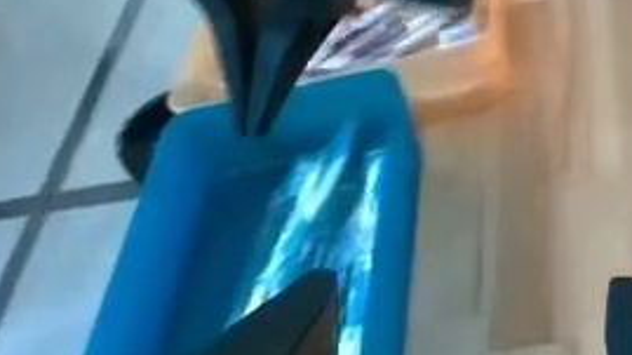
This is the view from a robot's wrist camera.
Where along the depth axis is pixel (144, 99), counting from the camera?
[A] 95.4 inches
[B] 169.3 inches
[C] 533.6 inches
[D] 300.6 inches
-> A
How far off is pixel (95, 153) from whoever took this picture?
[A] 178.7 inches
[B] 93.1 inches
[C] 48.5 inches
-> B
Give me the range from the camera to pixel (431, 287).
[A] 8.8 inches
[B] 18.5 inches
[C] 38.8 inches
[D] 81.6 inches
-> B
